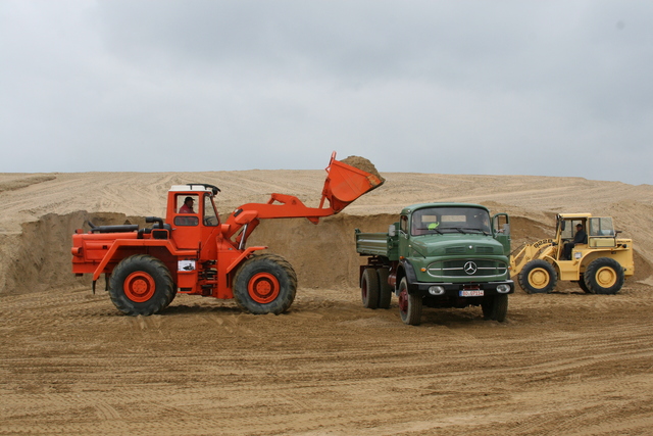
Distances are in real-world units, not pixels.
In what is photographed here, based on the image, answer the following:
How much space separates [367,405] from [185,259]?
276 inches

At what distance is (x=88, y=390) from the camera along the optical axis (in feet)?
21.3

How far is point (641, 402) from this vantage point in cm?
582

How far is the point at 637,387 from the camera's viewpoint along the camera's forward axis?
6398 millimetres

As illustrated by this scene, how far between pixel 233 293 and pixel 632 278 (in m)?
14.5

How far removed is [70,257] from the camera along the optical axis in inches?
696

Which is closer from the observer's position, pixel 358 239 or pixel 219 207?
pixel 358 239

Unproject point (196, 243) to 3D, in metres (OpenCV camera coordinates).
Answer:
(-2.63, 0.52, 12.09)

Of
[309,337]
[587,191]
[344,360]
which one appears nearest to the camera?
[344,360]

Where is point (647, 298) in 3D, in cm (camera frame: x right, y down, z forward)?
(827, 208, 1542)

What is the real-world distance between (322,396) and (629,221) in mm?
23478

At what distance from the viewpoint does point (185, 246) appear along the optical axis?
12.1 metres

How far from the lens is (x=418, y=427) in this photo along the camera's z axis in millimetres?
5199

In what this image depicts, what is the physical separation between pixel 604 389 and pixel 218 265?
306 inches

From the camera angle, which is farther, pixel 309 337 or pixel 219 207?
pixel 219 207

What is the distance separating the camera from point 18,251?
16.0 metres

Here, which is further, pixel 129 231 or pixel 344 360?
pixel 129 231

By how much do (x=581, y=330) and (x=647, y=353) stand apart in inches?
83.1

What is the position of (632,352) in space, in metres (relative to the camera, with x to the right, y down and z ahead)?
(4.26, 1.88, 8.34)

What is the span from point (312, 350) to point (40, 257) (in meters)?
11.4

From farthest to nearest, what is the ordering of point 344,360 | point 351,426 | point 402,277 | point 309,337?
point 402,277, point 309,337, point 344,360, point 351,426

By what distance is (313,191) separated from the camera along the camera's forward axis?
39.0m

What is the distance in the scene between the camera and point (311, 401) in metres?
6.03
